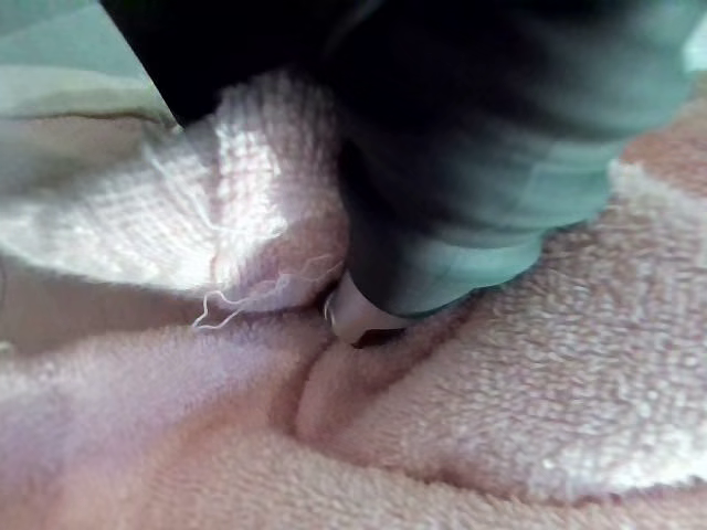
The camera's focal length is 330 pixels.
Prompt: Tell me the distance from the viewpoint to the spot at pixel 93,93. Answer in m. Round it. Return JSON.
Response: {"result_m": 0.15}

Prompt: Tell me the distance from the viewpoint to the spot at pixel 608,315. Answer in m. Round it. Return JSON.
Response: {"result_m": 0.06}

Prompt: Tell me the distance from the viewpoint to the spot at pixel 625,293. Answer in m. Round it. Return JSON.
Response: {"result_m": 0.06}

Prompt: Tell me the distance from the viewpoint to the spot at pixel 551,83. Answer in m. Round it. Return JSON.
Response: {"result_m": 0.04}

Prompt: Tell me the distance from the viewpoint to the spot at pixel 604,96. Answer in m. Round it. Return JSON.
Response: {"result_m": 0.04}

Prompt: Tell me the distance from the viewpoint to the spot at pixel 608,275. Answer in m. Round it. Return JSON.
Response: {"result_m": 0.06}

